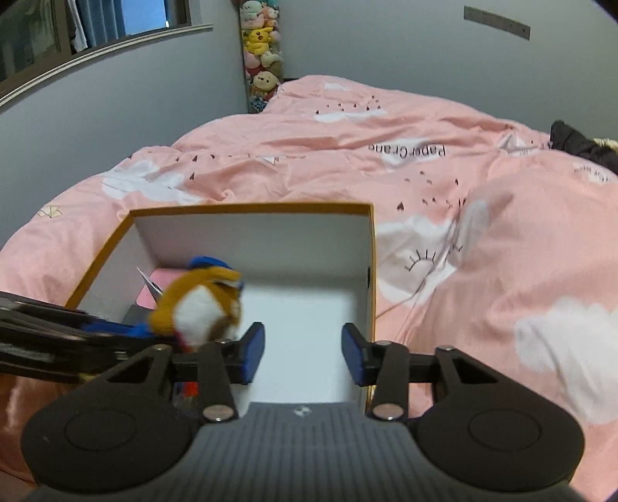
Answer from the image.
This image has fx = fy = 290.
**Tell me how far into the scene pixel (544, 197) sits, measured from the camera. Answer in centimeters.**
Around 22.2 centimeters.

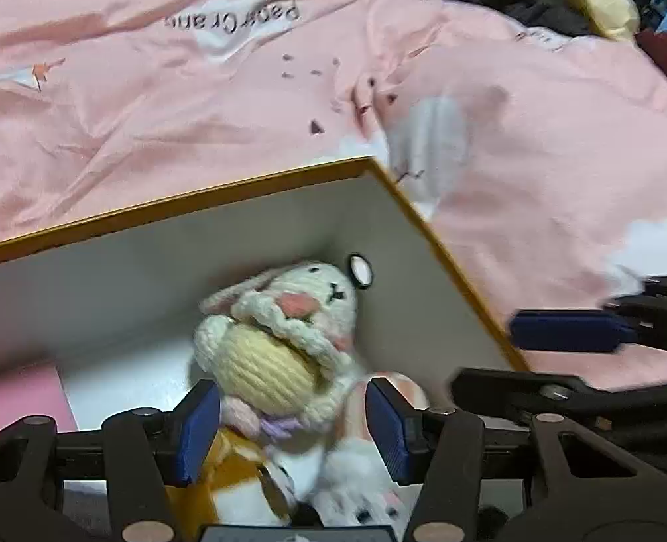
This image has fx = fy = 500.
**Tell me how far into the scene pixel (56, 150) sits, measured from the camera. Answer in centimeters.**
Around 30.3 centimeters.

